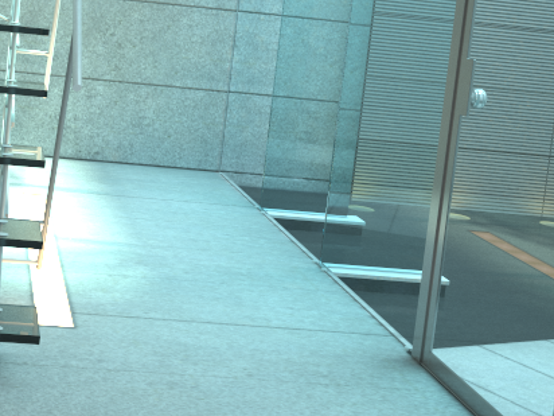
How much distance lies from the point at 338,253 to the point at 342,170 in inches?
10.8

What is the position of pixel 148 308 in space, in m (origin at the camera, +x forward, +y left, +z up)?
(3.39, 0.36, -0.28)

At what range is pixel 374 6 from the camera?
3.80 meters

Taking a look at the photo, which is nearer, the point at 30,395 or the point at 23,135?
the point at 30,395

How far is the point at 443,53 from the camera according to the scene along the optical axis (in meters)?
3.23

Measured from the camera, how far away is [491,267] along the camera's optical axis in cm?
287

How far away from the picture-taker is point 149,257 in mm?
3994

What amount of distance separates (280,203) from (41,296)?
62.7 inches

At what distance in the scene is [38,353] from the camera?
113 inches

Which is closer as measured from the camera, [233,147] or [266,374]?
[266,374]

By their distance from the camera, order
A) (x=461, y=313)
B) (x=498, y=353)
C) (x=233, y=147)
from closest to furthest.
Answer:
(x=498, y=353) → (x=461, y=313) → (x=233, y=147)

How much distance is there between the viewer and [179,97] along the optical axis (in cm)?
587

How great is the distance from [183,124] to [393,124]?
8.10 ft

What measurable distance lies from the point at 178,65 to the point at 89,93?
18.1 inches

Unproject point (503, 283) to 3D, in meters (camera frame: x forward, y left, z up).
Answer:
(2.80, -0.50, -0.16)

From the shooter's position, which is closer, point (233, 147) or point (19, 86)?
point (19, 86)

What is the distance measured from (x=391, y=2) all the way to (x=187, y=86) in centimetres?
236

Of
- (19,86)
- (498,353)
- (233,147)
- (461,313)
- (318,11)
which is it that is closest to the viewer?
(498,353)

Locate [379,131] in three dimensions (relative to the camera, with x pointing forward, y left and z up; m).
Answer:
(3.68, -0.31, 0.23)

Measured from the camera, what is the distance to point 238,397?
278cm

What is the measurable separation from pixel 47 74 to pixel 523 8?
157 centimetres

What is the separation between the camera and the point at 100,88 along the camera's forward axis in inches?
227

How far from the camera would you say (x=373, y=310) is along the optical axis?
365 centimetres
